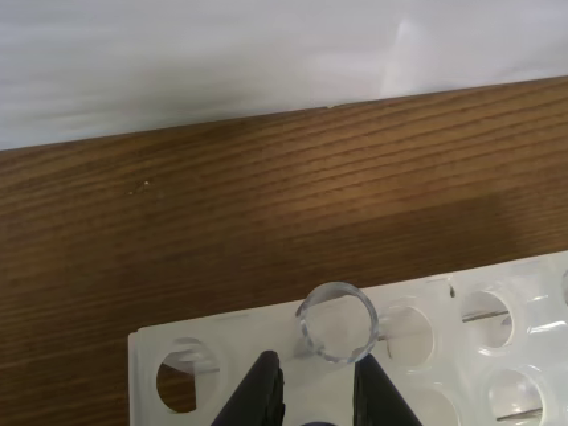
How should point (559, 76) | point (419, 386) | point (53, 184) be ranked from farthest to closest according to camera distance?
point (559, 76) > point (53, 184) > point (419, 386)

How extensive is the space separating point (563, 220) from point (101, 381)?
25.8 centimetres

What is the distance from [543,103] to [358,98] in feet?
0.406

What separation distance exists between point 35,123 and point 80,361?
13.5cm

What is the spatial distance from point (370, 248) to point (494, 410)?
0.119m

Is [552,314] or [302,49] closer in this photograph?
[552,314]

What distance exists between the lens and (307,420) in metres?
0.117

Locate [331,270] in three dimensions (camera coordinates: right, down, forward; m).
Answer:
(0.025, 0.030, 0.223)

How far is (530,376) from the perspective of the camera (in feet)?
0.384

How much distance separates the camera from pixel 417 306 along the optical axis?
125 millimetres

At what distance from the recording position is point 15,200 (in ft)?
0.822

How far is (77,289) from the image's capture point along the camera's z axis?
8.89 inches

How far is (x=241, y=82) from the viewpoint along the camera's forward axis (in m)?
0.246

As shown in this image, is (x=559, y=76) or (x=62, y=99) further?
(x=559, y=76)

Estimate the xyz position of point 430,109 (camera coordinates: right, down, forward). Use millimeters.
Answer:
(95, -67, 270)

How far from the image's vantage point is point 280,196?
24.4 cm

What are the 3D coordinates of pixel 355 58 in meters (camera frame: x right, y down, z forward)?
(0.041, -0.087, 0.241)

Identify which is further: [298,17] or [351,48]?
[351,48]

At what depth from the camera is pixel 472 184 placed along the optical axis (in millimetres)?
245

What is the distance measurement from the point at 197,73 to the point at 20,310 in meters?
0.151

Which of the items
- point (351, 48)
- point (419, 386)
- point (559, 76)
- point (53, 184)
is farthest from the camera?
point (559, 76)

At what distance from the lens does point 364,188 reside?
244 millimetres

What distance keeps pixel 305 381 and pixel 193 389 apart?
101mm
